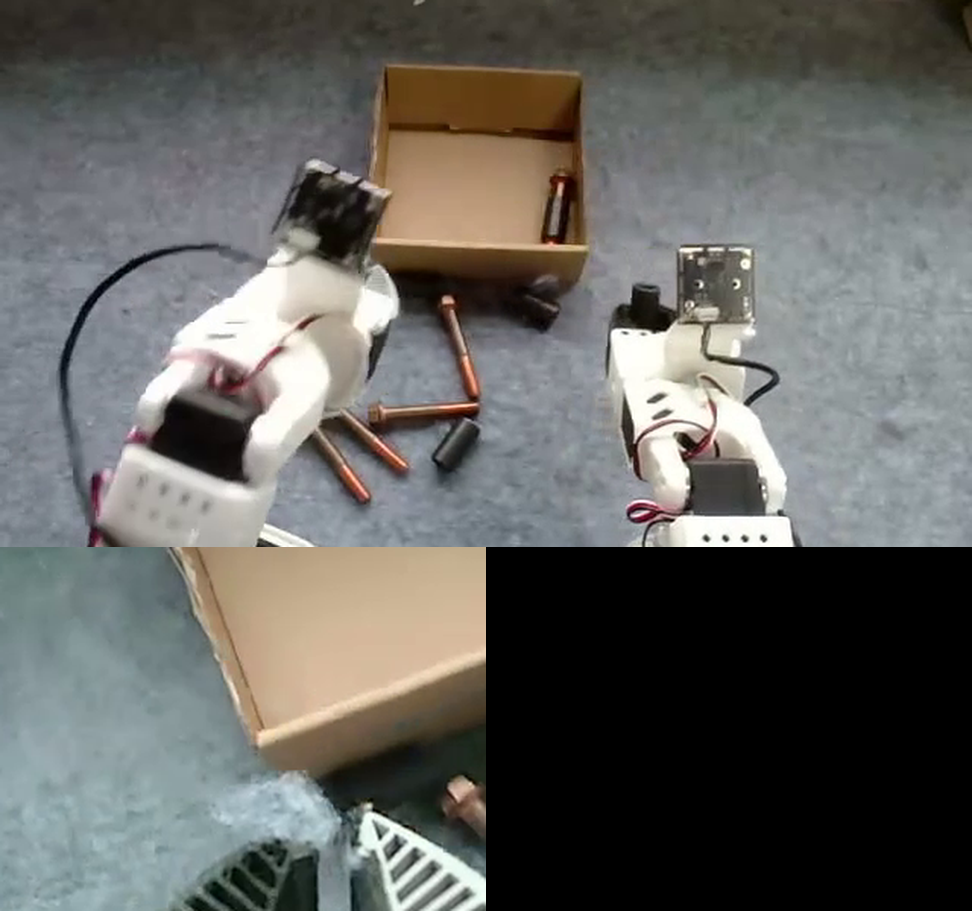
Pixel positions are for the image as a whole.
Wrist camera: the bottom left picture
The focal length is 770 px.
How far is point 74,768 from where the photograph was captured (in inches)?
11.69

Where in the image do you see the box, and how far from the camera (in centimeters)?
(481,671), 22.5 centimeters

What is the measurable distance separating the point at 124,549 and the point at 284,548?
0.07 meters

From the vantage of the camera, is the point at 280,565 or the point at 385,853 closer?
the point at 385,853

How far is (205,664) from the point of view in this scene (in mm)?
304

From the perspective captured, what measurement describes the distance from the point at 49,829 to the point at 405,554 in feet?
0.56

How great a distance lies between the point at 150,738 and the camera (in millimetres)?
295

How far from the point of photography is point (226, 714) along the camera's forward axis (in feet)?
0.96

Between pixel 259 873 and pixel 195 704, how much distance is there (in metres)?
0.18

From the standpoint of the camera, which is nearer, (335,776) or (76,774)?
(335,776)

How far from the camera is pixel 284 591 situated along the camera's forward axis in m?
0.31

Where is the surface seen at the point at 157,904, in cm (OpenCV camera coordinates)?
(-2.8, 5.9, 26.8)

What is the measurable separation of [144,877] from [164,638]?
9.5cm

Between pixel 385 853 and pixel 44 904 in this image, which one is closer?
pixel 385 853

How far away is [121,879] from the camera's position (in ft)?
0.90

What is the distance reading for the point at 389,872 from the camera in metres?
0.11

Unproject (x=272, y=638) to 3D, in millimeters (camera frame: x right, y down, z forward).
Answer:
(11, -35, 300)

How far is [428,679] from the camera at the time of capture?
22.1 centimetres
